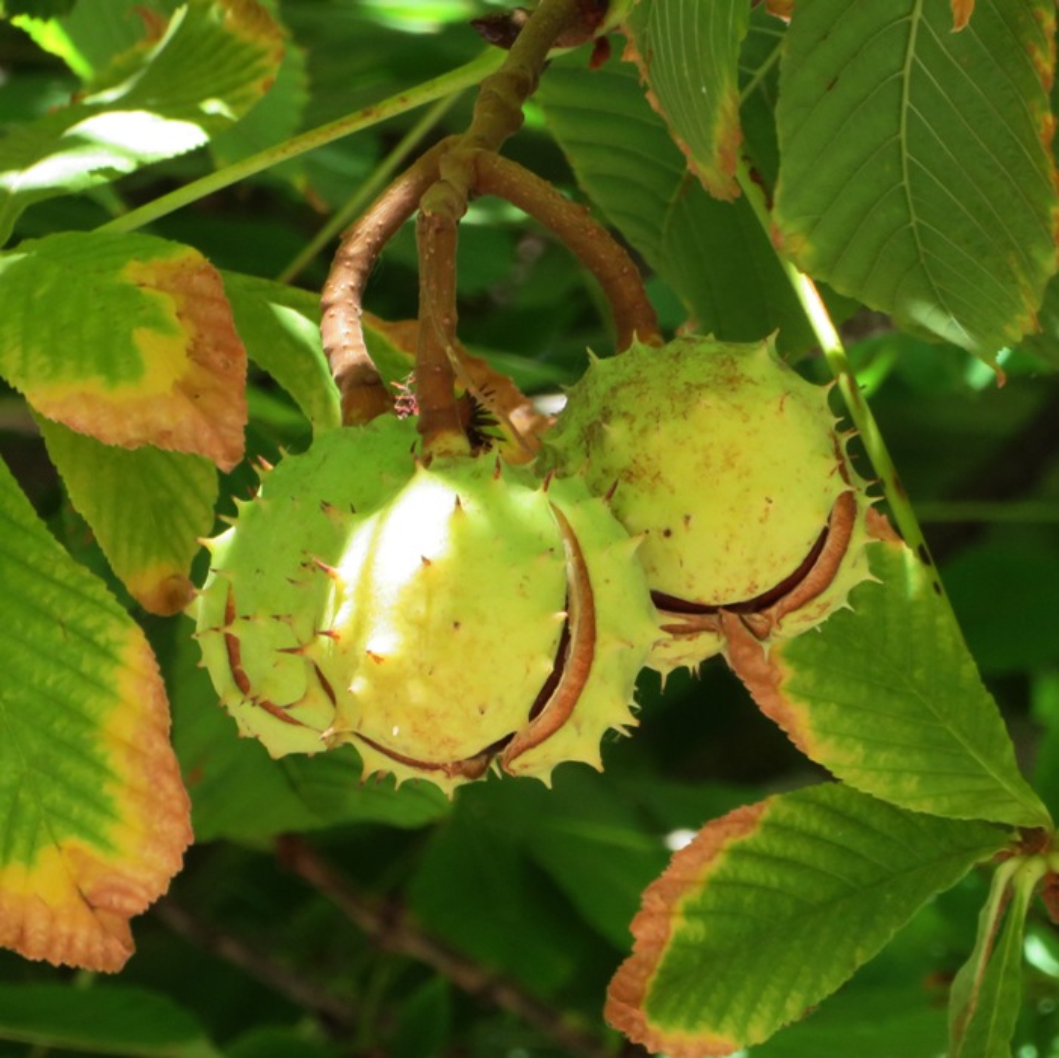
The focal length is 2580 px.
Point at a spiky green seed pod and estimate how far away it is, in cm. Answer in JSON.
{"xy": [721, 485], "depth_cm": 42.8}
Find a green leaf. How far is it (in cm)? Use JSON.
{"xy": [778, 915], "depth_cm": 48.3}
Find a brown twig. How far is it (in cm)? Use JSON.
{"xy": [354, 283], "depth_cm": 43.7}
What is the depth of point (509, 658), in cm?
39.7
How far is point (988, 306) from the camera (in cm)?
48.0
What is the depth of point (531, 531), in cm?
40.4
